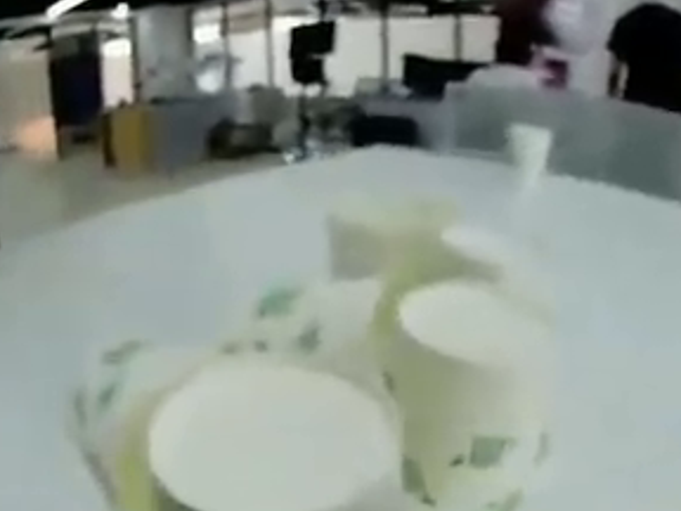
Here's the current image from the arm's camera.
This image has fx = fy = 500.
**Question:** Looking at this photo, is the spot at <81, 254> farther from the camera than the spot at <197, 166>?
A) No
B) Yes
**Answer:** A

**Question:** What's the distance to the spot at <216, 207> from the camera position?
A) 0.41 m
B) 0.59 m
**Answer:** B

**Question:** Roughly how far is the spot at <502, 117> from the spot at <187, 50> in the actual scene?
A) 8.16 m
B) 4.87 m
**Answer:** B

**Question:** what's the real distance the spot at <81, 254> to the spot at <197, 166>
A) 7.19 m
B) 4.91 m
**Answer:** B

